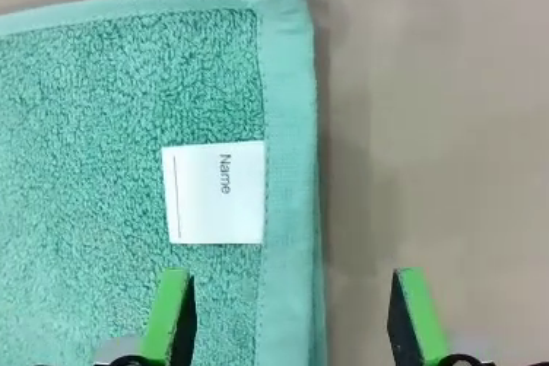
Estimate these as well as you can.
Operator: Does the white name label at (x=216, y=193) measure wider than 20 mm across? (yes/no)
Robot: yes
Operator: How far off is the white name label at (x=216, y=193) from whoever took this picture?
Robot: 6.6 in
